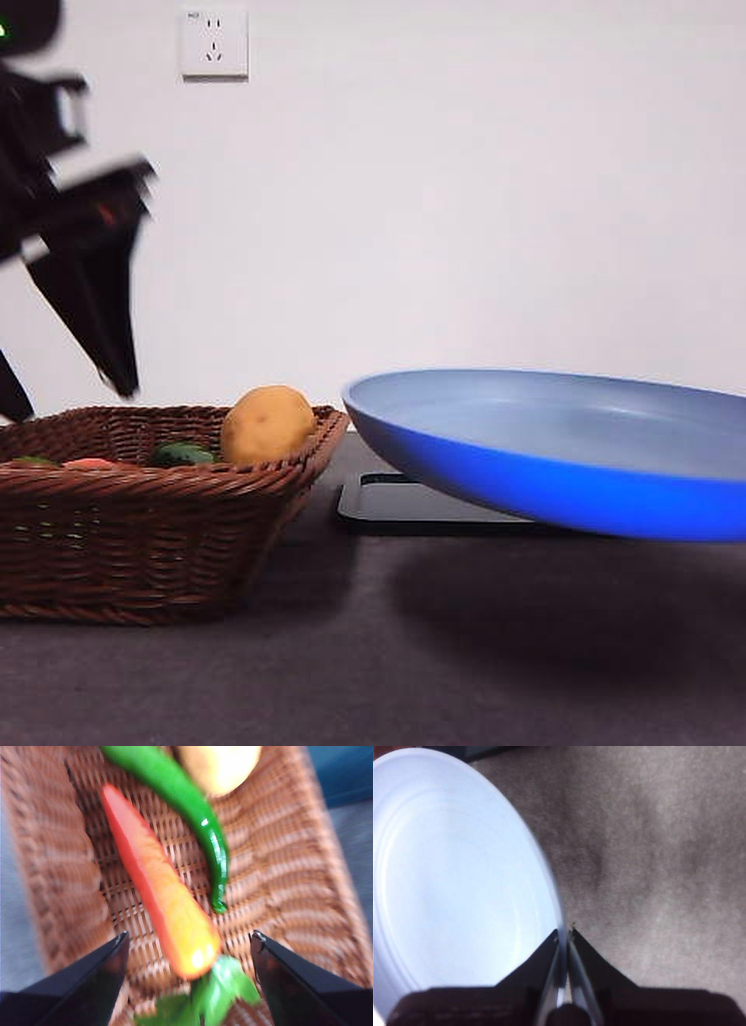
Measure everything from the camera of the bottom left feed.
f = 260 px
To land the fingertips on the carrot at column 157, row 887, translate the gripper 0.022 metres left, 0.009 metres up and 0.050 metres forward.
